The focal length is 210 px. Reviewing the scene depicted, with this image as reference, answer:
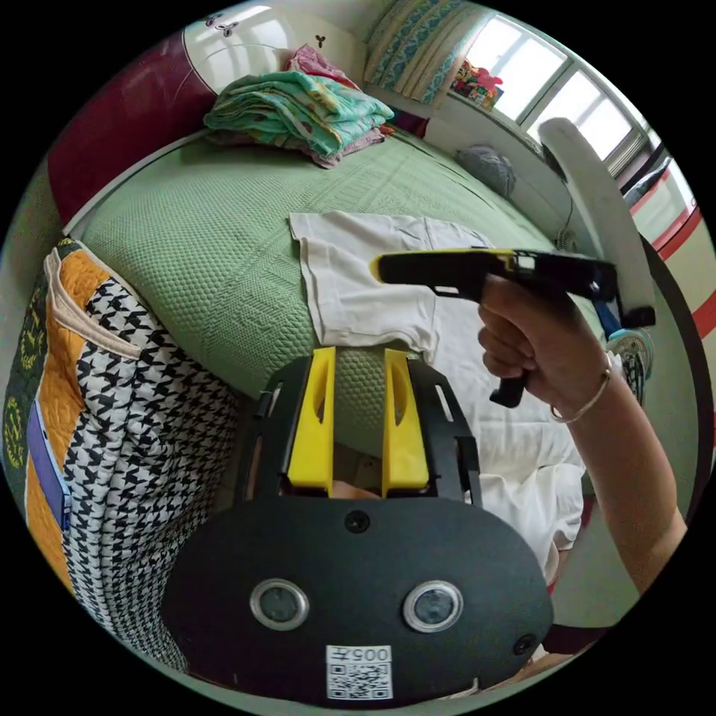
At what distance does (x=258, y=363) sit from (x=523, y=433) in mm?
387

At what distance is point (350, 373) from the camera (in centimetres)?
22.8

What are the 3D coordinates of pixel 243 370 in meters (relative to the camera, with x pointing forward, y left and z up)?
(0.238, 0.148, -0.008)

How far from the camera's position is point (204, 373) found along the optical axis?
35.3 centimetres

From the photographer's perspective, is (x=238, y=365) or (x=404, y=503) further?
(x=238, y=365)

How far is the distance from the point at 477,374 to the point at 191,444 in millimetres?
594

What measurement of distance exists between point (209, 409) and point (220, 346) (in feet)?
0.935

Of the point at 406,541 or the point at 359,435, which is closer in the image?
the point at 406,541

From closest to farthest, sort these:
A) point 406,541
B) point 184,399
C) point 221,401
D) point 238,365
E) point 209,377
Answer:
point 406,541 < point 238,365 < point 184,399 < point 209,377 < point 221,401

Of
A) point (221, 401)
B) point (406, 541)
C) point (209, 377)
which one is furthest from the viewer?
point (221, 401)

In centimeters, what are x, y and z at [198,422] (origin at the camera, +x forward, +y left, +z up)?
(38.4, 37.5, -13.4)

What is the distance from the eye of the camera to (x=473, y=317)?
0.311m

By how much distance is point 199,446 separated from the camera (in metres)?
0.407

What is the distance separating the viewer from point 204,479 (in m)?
0.440

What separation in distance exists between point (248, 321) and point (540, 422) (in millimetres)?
445

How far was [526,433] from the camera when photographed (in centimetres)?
25.7

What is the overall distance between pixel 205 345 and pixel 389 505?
281 mm

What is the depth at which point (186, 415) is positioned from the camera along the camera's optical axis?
1.101 feet

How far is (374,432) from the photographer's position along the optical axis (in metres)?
0.249

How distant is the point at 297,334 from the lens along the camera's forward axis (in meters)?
0.224

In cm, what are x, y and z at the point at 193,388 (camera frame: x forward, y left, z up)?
(33.8, 33.5, -4.9)

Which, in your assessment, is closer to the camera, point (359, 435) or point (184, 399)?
point (359, 435)

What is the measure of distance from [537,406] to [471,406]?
0.468 ft
